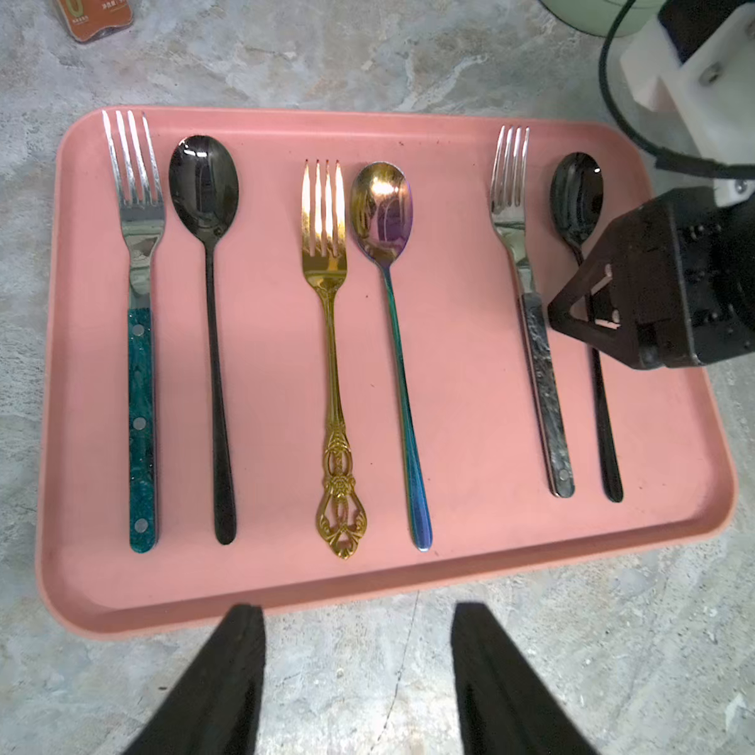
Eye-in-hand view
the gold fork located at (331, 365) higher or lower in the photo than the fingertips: higher
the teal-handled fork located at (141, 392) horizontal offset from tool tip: left by 4.4 inches
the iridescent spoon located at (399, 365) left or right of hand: right
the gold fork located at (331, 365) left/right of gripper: left
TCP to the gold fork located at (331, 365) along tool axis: 6.1 inches
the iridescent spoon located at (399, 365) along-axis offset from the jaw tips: 6.3 inches
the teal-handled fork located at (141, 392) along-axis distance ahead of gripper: 5.1 inches
